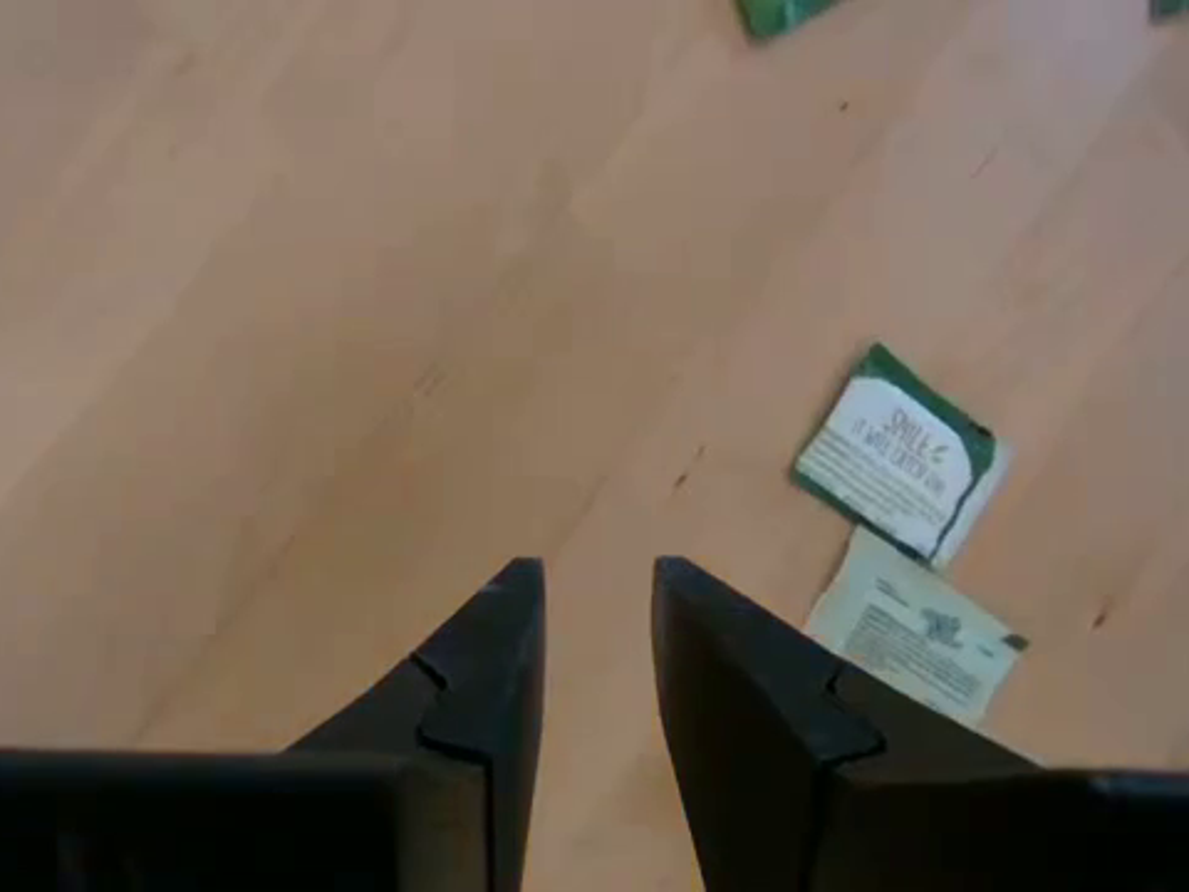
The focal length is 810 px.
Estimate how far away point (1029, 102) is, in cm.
20.1
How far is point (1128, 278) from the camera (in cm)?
21.3
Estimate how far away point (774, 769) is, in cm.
6.5
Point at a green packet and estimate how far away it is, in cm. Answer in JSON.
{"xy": [902, 462], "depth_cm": 19.7}
